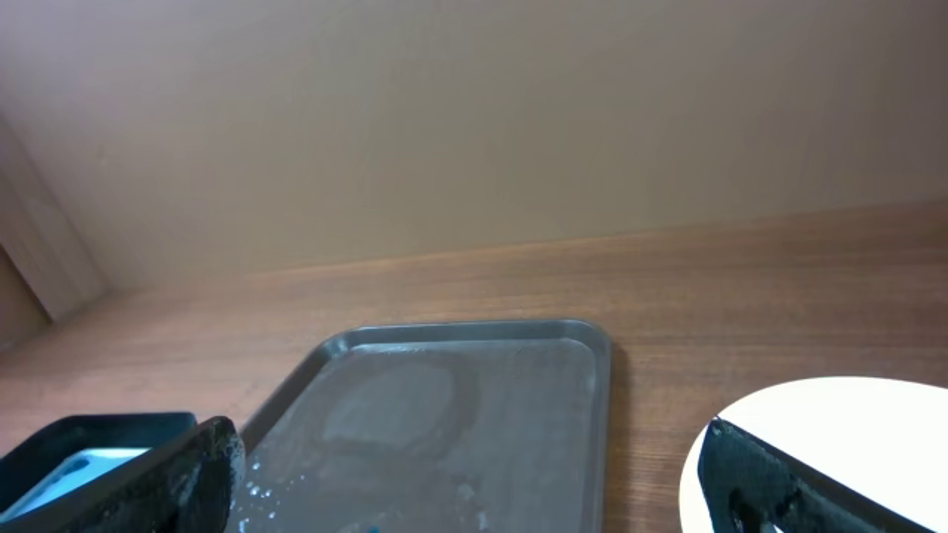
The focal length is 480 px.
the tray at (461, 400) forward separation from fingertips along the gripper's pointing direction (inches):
9
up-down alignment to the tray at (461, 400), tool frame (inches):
down 8
